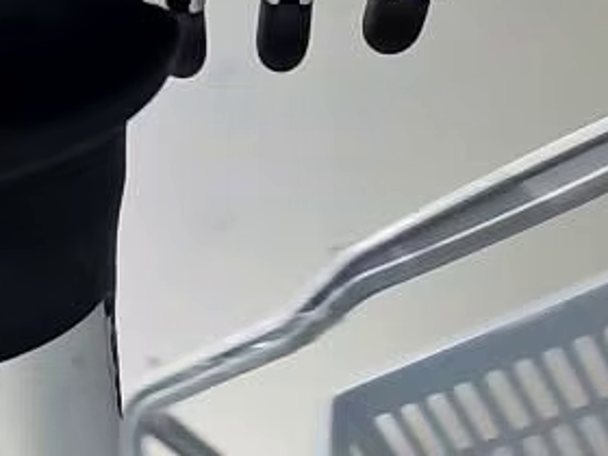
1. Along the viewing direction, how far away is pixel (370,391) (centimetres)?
about 33.6 cm
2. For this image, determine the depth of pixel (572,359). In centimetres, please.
about 33.7 cm
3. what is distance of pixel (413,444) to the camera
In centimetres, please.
about 34.8 cm
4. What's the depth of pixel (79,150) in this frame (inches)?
about 2.5 in
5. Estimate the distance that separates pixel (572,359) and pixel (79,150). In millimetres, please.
about 319 mm
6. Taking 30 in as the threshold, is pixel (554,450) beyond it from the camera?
no
